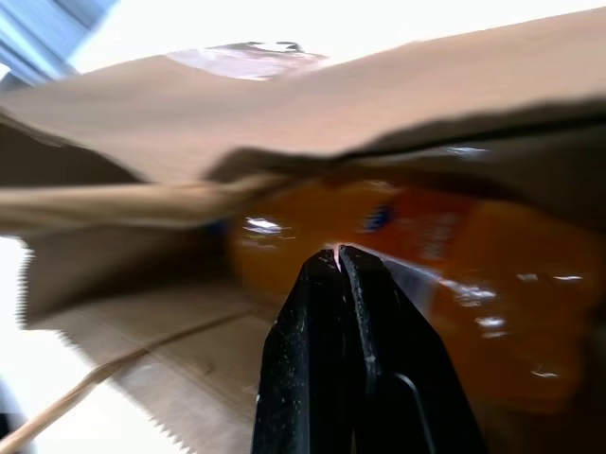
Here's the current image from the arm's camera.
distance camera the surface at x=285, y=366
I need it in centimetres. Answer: 6.2cm.
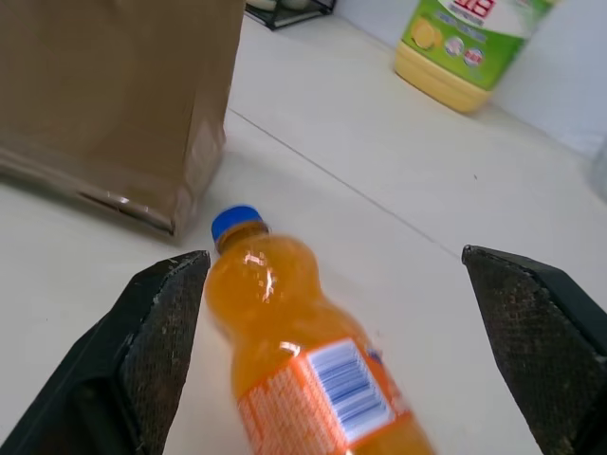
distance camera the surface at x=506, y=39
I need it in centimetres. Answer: 43.5cm.
